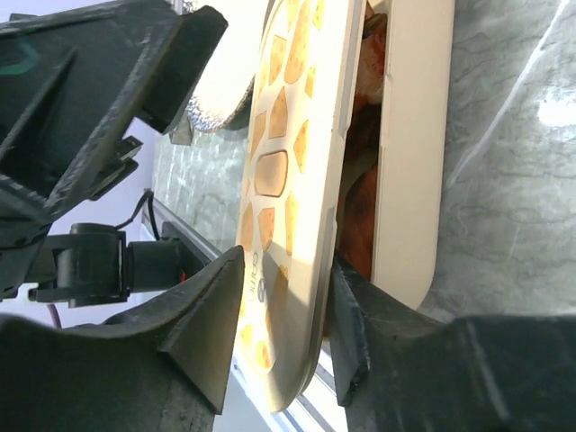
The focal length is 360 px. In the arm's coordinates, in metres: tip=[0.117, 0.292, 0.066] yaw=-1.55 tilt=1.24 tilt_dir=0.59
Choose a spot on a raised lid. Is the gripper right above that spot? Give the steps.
Raised lid: at (288, 108)
Spot straight below the gripper: (282, 258)
Gap right in the picture ≈ 0.008 m
Gap up in the picture ≈ 0.062 m
Picture right, in the arm's axes = (cos(yaw), sin(yaw)) = (cos(-1.55), sin(-1.55)) = (0.021, -1.000)
Picture up, in the arm's axes = (-sin(yaw), cos(yaw)) = (1.000, 0.021)
Move = gap right * picture right + gap up * picture up = 0.008 * (0.021, -1.000) + 0.062 * (1.000, 0.021) = (0.062, -0.007) m
Target = tip + move = (0.117, 0.292) + (0.062, -0.007) = (0.179, 0.285) m
Length of the move = sqrt(0.062^2 + (-0.007)^2) = 0.062 m
Lined up (within 0.02 m)? 0.062 >= 0.02, so no
